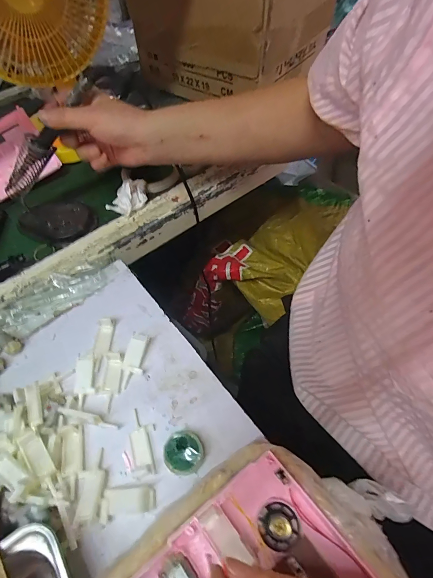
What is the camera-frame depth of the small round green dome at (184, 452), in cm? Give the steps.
Opposite edges: (184, 429), (184, 475)
Physical span parallel to the image plane: about 4.0 cm
Apparent span = 475 - 429 = 46 px
Focal length: about 320 px
Distance from the camera = focal length * physical span / apparent span = 320 * 4.0 / 46 = 27.8 cm
